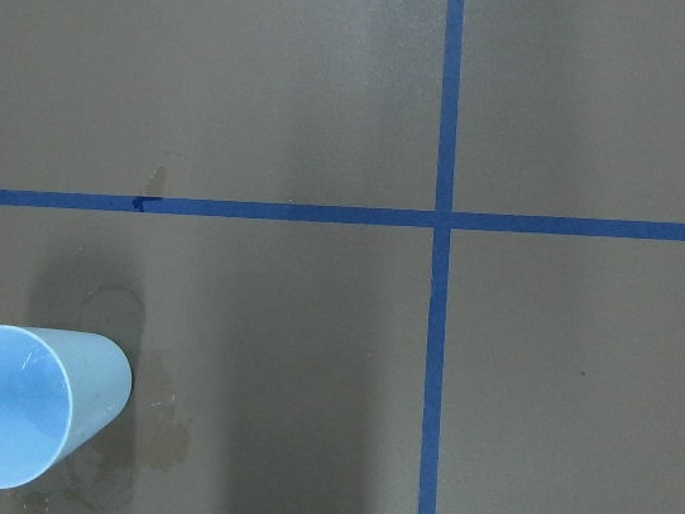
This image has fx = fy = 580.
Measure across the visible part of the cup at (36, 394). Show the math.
Physical size ≈ 7.4 cm
Opposite edges: (36, 328), (36, 476)
Apparent size = 476 - 328 = 148 px
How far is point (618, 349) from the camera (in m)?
0.331
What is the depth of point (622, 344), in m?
0.331
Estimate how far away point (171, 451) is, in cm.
35.1
